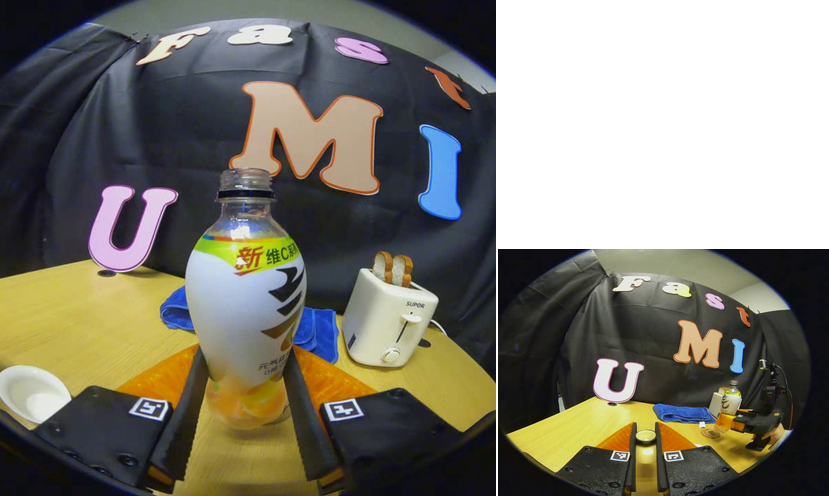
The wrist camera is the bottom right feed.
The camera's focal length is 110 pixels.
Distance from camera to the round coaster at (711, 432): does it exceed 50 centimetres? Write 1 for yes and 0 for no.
0
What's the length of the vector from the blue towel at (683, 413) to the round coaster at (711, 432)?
Roughly 19.4 centimetres
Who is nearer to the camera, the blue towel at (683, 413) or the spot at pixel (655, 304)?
The blue towel at (683, 413)
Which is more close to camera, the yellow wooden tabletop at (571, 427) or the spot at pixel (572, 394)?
The yellow wooden tabletop at (571, 427)
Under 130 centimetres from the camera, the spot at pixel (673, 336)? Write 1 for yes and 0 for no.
1
